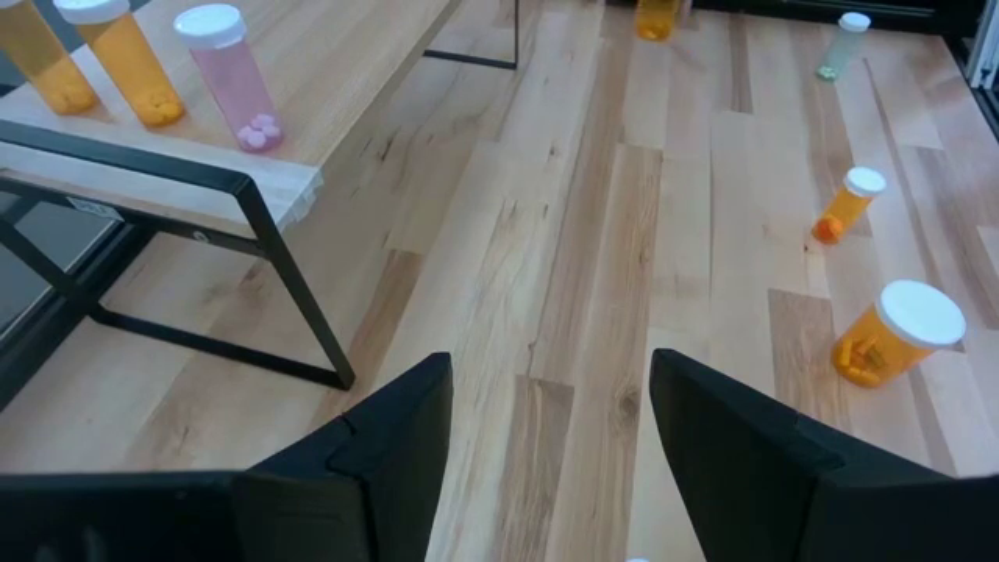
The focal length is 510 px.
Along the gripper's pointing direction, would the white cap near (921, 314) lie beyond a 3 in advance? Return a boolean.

True

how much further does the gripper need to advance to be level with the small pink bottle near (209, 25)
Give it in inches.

5.3 in.

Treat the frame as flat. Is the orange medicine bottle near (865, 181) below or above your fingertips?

Above.

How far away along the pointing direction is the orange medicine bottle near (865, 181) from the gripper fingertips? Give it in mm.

279 mm.

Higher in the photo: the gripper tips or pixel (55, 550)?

The gripper tips.

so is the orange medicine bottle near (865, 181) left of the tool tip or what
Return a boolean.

False

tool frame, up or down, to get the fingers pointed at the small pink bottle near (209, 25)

Up.

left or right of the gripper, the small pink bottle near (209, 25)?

Left.

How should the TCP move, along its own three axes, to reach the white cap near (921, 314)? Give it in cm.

Right 23.6 cm, then down 6.1 cm, then forward 17.7 cm.

